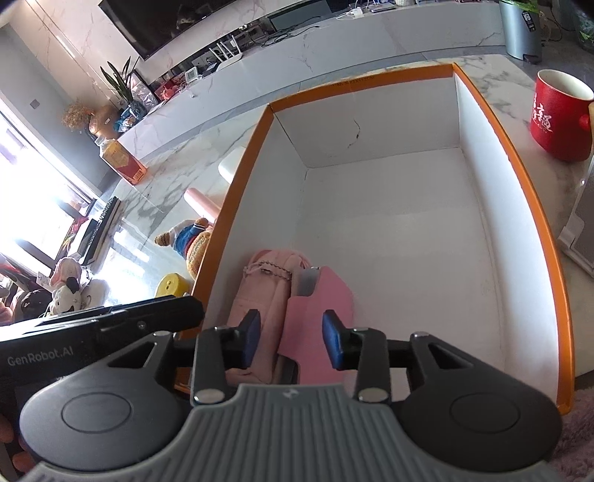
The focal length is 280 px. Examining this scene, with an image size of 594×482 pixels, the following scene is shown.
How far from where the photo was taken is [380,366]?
69 millimetres

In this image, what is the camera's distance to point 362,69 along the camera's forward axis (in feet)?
3.97

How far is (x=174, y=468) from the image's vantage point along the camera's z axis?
32mm

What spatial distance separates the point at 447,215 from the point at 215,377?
250 mm

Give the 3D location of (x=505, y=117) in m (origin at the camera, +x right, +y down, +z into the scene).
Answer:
(0.283, -0.182, 0.268)

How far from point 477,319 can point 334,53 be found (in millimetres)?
1506

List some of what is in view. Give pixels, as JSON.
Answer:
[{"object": "grey clip", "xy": [319, 319]}, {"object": "bead chain", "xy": [273, 266]}]

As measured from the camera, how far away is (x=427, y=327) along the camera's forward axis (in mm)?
196

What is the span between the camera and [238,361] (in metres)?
0.09

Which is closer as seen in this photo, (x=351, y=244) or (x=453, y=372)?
(x=453, y=372)

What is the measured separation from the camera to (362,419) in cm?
4.7

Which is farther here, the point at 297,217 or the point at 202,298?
the point at 297,217

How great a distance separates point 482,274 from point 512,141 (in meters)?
0.20

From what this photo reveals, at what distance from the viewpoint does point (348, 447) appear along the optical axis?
0.04m

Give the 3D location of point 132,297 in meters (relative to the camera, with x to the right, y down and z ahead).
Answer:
(-0.270, 0.076, 0.381)

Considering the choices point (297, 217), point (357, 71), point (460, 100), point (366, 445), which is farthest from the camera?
point (357, 71)

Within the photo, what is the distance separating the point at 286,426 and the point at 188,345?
0.05m

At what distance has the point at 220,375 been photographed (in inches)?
2.47
